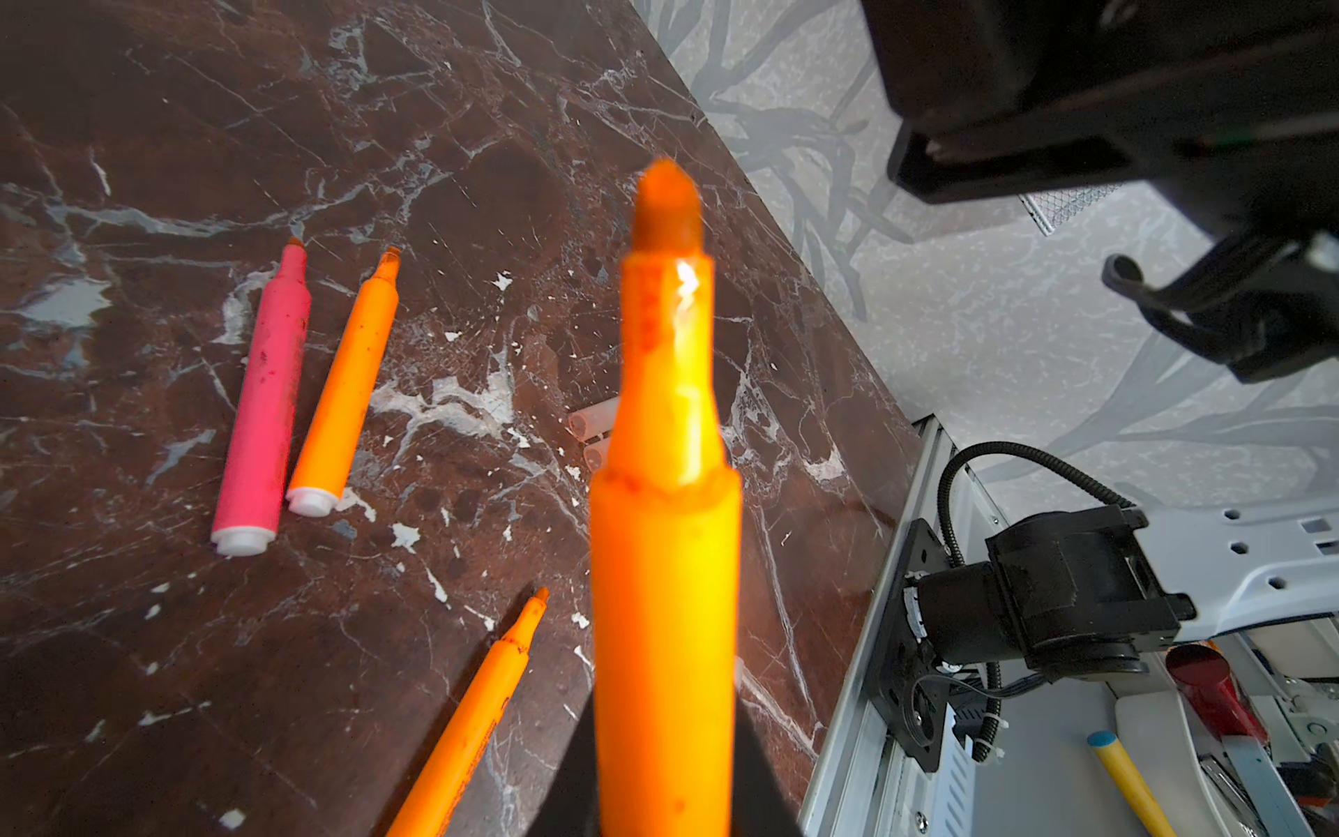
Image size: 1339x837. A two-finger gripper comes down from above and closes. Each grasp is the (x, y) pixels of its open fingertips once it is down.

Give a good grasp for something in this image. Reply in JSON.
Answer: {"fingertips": [[480, 603], [553, 644]]}

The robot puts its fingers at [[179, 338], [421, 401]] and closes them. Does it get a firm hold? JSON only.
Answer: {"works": true}

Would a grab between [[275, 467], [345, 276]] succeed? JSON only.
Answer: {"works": false, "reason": "finger_hits_object"}

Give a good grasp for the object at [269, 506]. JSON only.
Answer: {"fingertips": [[208, 347], [402, 393]]}

